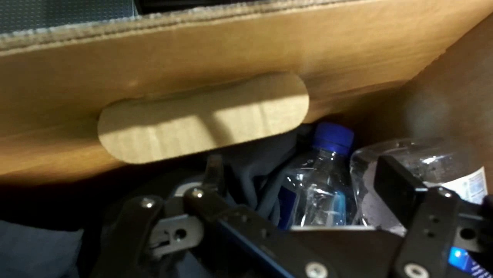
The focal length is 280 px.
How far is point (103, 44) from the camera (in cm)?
9.3
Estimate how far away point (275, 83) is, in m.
0.144
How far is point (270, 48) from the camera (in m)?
0.120
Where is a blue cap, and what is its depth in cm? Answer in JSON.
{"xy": [332, 138], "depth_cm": 21.8}
